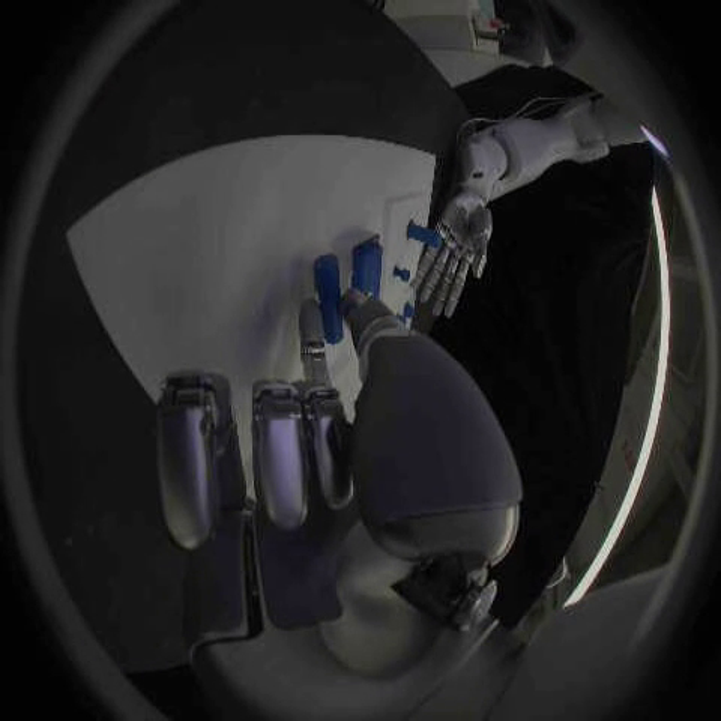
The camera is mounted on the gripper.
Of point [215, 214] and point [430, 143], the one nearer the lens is point [215, 214].
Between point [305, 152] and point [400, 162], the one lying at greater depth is point [400, 162].
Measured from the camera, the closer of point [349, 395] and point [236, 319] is point [236, 319].
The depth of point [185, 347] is 9.6 cm.
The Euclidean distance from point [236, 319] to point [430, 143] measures 35.9 cm.
